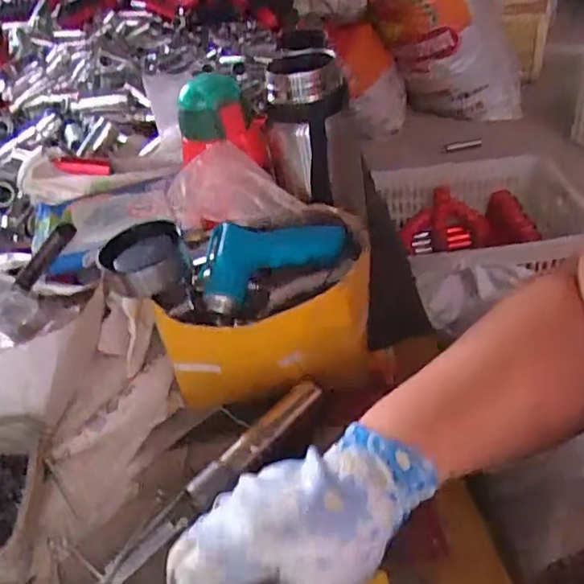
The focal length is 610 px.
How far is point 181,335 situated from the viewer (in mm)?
443

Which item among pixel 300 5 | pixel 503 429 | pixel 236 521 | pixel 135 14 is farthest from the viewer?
pixel 300 5

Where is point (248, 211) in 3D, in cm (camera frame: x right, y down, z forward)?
(-3.7, -6.9, 52.0)

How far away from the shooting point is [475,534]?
0.383 meters

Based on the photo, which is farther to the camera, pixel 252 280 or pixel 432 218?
pixel 432 218

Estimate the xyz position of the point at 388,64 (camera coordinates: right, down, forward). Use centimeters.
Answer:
(40.5, -94.8, 254.1)

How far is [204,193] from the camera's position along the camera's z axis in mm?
504

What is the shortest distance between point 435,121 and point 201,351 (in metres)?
2.400

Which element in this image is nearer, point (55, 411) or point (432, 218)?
point (55, 411)

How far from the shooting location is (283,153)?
1.749 feet

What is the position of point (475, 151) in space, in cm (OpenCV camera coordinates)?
(75.0, -57.5, 249.5)

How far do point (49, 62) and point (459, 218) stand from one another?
3.316ft

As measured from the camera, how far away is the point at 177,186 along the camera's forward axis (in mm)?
513

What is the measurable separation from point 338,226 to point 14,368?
0.921 ft

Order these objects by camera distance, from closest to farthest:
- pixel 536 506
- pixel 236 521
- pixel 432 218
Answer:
pixel 236 521 < pixel 536 506 < pixel 432 218

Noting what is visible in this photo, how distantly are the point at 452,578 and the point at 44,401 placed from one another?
322 mm

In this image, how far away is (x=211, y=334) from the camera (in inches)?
16.91

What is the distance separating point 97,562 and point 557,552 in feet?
1.795

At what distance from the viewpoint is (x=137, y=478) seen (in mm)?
458

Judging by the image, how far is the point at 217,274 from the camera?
1.656 ft

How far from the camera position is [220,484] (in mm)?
413

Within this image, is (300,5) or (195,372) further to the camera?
(300,5)

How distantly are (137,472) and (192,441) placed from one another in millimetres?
47
